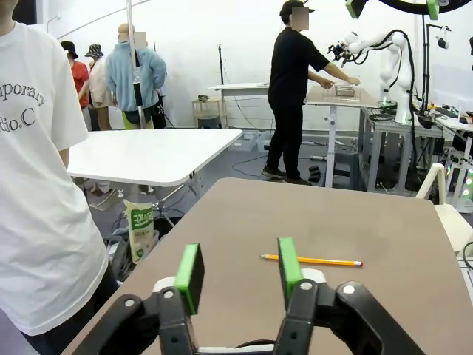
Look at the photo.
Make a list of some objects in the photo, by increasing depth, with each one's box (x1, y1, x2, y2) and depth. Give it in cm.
- white chair: [416, 163, 473, 254], 73.1 cm
- white table: [68, 129, 242, 209], 98.0 cm
- green and white bag: [123, 200, 154, 264], 167.2 cm
- black tripod: [421, 16, 443, 112], 183.1 cm
- white table: [435, 118, 473, 213], 184.4 cm
- white table: [305, 86, 379, 188], 214.6 cm
- black cap: [85, 44, 104, 58], 281.4 cm
- white table: [208, 83, 269, 128], 328.5 cm
- clear plastic bin: [257, 131, 274, 153], 381.2 cm
- clear plastic bin: [228, 130, 260, 152], 382.8 cm

